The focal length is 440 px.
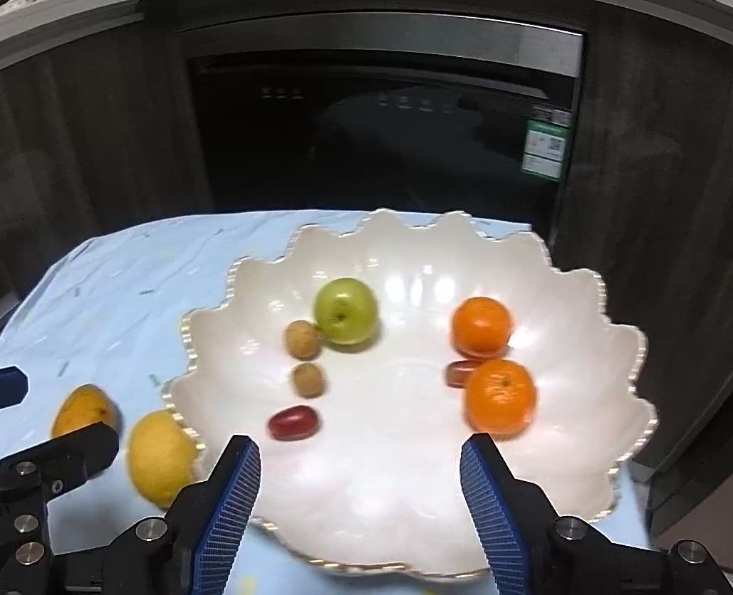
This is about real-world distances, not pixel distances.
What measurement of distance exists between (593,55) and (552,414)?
35.5 cm

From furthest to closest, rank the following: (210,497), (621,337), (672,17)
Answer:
(672,17)
(621,337)
(210,497)

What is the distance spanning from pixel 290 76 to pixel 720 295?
63.1 centimetres

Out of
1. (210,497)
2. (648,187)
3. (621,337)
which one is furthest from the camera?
(648,187)

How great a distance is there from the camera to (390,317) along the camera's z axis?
13.52 inches

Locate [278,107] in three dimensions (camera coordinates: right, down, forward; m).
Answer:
(-0.127, -0.279, 0.589)

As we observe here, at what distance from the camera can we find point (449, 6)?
39.7 cm

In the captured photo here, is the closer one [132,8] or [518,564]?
[518,564]

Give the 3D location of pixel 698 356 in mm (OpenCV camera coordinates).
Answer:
(454, 71, 470)

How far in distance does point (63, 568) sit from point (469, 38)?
51.3 cm

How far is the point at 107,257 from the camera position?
1.457 feet

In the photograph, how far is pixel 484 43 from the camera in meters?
0.403

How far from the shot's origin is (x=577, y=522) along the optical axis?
7.3 cm

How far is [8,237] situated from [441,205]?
0.617 metres

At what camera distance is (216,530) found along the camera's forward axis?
0.077 meters

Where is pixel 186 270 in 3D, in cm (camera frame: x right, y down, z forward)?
(-18.1, -3.0, 41.8)

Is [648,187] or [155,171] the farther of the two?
[155,171]

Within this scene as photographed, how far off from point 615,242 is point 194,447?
1.597 ft

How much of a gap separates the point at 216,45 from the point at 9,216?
0.396 metres

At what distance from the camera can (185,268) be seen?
1.380 feet

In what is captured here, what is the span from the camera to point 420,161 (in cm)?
54.0

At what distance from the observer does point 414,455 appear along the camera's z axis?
0.251 m
